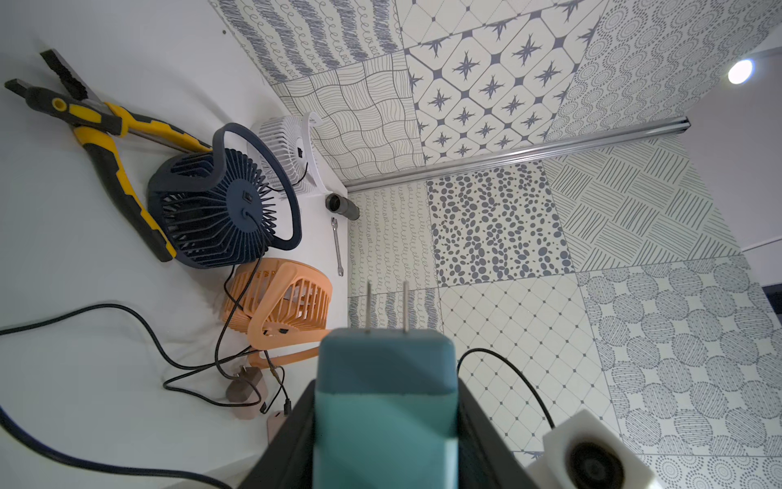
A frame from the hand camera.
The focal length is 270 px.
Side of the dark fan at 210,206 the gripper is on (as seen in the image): right
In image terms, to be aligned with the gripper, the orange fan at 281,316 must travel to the right.
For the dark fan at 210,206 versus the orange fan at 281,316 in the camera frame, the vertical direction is up.
